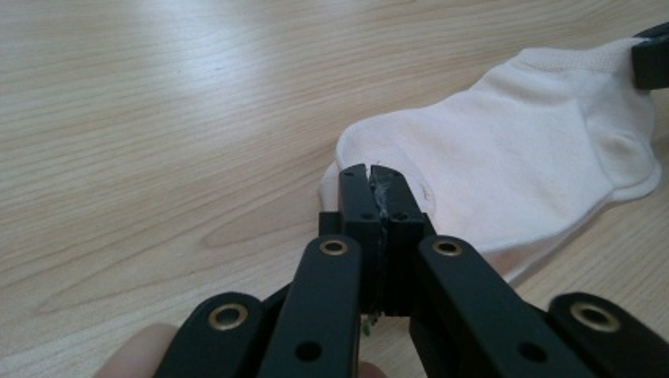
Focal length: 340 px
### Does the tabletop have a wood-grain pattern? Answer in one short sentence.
Yes, the tabletop has a wood-grain pattern.

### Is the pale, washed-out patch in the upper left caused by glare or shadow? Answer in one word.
Glare

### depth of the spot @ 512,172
15.2 cm

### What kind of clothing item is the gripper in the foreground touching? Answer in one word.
Sock

